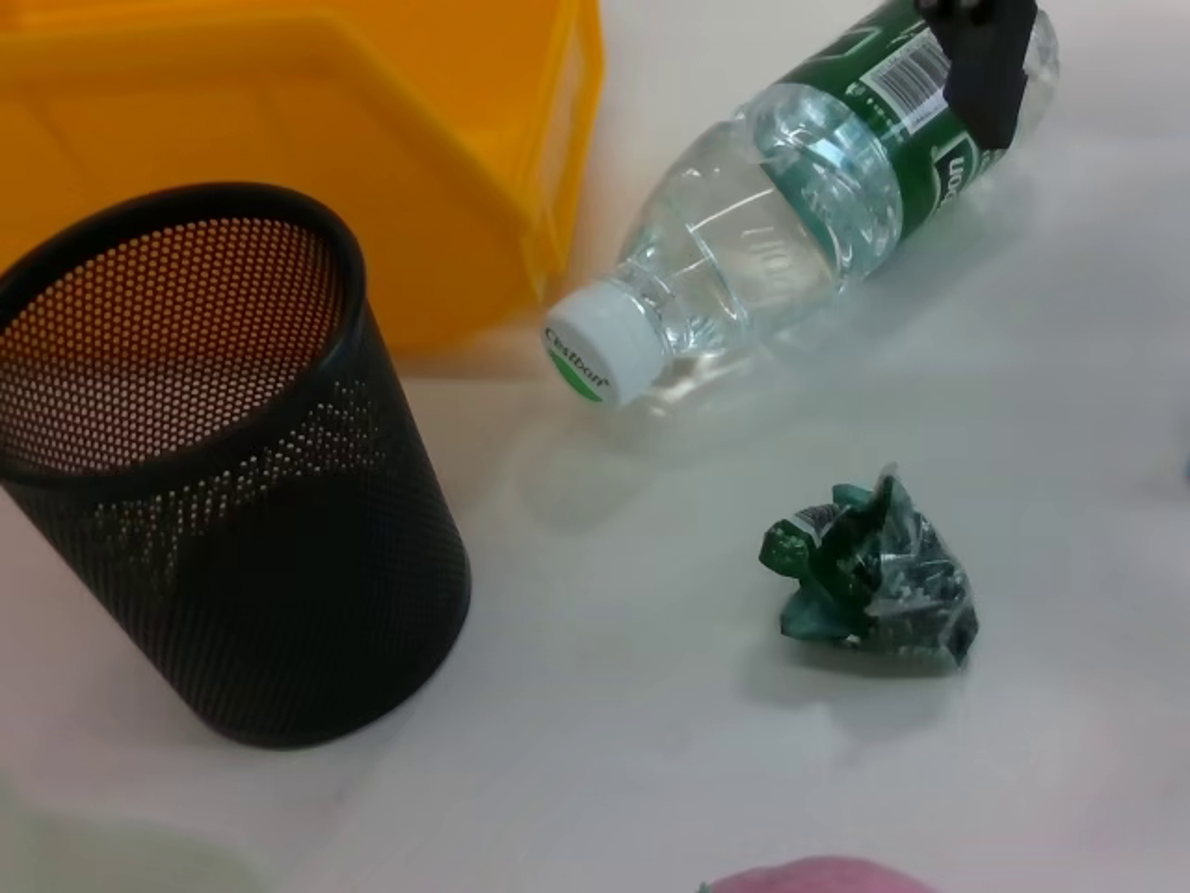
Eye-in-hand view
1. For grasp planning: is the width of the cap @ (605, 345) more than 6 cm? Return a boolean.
false
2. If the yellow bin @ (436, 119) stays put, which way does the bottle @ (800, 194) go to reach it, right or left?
left
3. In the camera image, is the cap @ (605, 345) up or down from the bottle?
down
